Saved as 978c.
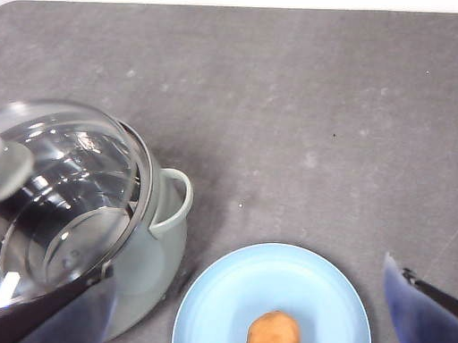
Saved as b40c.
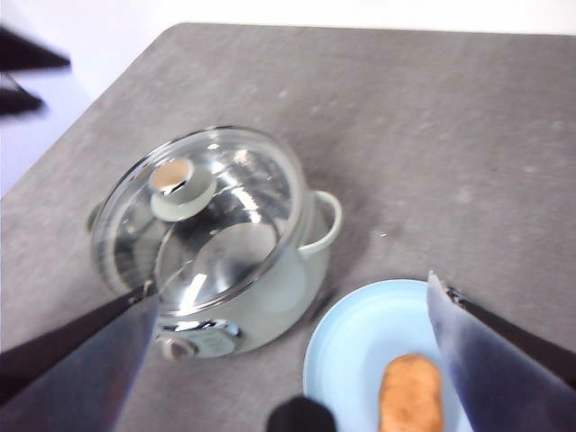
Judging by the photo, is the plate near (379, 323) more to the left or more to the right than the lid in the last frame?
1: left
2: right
2
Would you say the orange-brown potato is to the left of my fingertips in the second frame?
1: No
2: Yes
1
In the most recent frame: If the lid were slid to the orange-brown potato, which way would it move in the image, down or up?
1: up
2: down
2
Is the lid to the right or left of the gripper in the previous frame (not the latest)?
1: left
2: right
1
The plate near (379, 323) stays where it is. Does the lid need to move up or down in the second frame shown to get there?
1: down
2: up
1
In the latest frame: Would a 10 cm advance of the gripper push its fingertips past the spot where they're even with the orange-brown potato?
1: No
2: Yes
1
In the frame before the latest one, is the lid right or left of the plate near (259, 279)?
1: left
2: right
1
